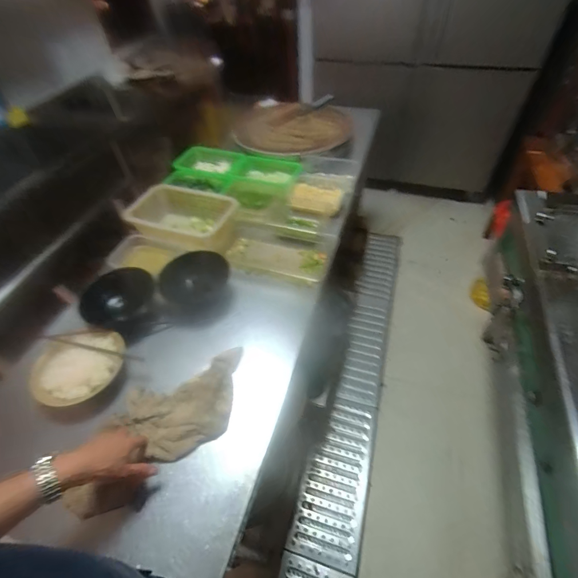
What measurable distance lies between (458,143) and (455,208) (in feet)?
1.14

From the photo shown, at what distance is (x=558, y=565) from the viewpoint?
64.0 cm

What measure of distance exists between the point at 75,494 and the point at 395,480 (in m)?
1.28

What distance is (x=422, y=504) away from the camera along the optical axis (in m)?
1.30

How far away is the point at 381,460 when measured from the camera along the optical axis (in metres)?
1.50

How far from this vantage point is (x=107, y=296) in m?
0.78

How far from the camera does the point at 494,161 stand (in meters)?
1.83

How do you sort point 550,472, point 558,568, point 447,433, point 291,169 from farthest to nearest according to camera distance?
point 447,433
point 291,169
point 550,472
point 558,568

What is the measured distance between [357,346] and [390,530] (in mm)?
720

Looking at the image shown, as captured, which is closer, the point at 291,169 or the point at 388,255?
the point at 291,169

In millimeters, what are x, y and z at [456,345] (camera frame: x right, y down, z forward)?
(806, 270, 1591)

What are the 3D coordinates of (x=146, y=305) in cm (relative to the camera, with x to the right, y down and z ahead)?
(-33.3, 3.9, 77.4)

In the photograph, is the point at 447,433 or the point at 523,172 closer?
the point at 447,433

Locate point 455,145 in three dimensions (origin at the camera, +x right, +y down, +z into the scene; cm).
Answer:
(92.2, -79.2, 183.3)

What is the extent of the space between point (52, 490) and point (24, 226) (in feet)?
3.53

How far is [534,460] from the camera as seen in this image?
2.455 feet

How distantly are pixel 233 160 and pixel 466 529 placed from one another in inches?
59.86

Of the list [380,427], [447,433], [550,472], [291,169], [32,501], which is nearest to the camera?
[32,501]

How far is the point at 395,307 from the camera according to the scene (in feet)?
6.06

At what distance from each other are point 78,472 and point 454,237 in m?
1.95

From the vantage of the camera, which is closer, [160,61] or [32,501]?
[32,501]

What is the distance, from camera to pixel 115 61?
66.47 inches

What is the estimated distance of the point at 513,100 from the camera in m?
1.60
